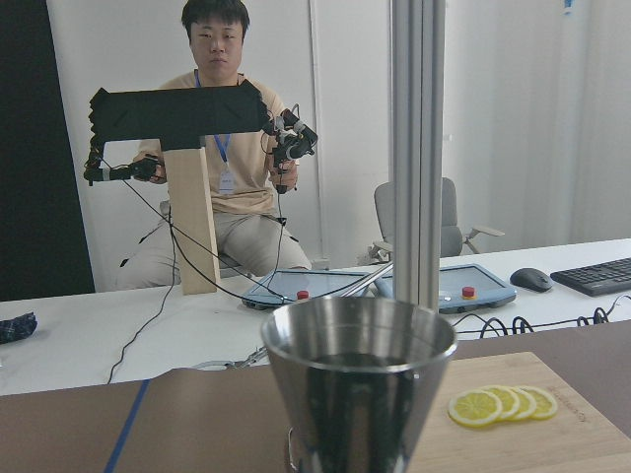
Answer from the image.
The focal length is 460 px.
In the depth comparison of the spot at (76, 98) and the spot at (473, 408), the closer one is the spot at (473, 408).
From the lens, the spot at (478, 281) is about 1150 mm away.
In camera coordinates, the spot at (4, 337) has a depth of 1025 mm.
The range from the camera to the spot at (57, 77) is 2185 mm.
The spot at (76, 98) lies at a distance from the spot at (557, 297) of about 2300 mm.
